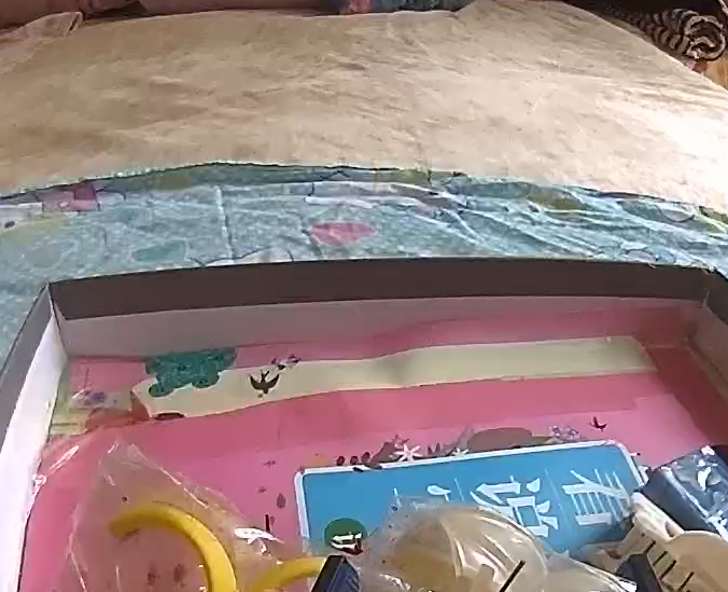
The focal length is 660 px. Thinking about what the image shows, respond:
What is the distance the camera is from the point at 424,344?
0.895 feet

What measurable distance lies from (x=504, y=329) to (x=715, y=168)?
1.366 ft

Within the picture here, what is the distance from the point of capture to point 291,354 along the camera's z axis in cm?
26.7

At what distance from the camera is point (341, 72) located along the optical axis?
0.661 m

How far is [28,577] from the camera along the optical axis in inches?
6.84

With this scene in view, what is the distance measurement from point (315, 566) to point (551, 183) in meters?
0.371

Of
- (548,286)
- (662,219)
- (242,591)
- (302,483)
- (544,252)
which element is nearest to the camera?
(242,591)

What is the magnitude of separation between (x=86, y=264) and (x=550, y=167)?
0.336m

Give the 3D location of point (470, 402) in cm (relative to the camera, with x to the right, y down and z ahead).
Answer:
(4.0, 4.1, 25.0)

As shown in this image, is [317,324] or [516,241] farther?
[516,241]

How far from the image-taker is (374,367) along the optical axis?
26.4 centimetres

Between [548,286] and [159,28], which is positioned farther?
[159,28]

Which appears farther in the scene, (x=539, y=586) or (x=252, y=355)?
(x=252, y=355)

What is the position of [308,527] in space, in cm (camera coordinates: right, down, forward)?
(-1.8, 7.0, 19.5)

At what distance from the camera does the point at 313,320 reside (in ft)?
0.871

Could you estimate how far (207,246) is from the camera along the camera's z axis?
34.5cm

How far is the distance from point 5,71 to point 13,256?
556 millimetres

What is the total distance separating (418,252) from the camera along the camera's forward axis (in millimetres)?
351

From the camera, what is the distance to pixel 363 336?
26.9 cm

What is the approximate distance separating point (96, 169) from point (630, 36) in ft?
3.508

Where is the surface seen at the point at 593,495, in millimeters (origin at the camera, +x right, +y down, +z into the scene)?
(78, 67, 209)

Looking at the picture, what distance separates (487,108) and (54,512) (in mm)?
516

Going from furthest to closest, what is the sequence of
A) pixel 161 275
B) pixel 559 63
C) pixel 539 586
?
pixel 559 63, pixel 161 275, pixel 539 586
